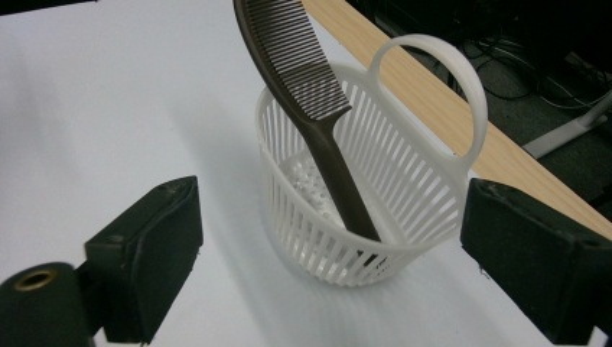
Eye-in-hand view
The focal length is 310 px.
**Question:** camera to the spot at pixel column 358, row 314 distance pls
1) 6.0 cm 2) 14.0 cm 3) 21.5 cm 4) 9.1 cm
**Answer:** 3) 21.5 cm

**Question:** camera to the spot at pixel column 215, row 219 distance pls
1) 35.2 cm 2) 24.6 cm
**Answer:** 2) 24.6 cm

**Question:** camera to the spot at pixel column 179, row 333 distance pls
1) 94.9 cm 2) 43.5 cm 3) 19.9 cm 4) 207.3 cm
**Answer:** 3) 19.9 cm

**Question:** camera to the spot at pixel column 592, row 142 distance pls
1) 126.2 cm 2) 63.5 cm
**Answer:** 1) 126.2 cm

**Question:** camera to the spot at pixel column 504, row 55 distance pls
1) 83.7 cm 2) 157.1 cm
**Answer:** 2) 157.1 cm

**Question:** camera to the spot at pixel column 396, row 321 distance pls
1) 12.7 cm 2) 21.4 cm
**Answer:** 2) 21.4 cm

